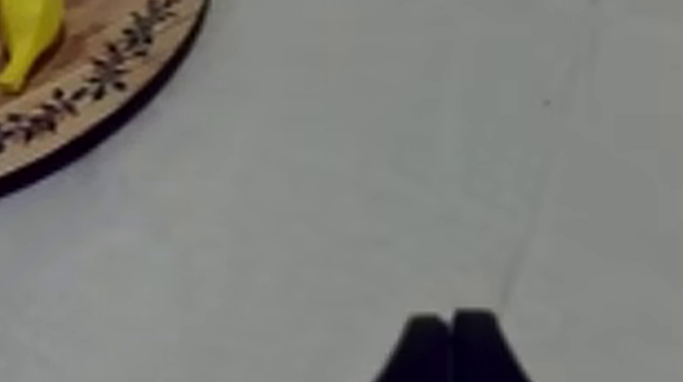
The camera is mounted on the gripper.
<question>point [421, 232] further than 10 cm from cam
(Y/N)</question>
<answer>Y</answer>
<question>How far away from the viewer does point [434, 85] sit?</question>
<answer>The estimated depth of point [434, 85] from the camera is 39.3 cm.</answer>
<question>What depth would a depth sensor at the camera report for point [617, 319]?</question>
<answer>The distance between the lens and point [617, 319] is 31.8 cm.</answer>
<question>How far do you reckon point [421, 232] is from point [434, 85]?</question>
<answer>A straight line from point [421, 232] to point [434, 85] would be 8.8 cm long.</answer>
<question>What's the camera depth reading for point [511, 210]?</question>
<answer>The camera sees point [511, 210] at a depth of 34.8 cm.</answer>
